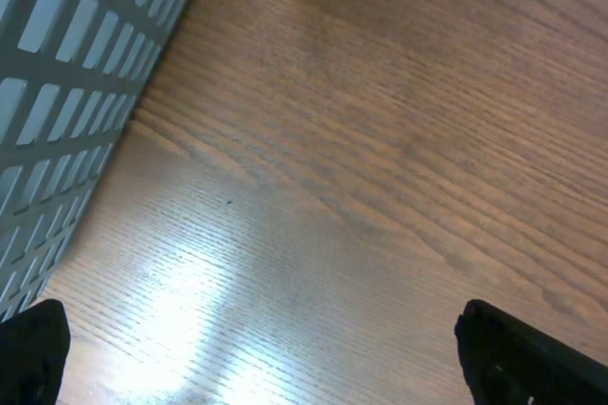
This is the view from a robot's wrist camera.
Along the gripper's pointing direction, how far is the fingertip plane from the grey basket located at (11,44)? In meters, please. 0.059 m or so.
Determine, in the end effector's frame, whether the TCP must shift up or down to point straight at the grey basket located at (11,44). You'd move up.
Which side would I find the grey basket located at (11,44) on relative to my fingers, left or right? Left for the grey basket located at (11,44).
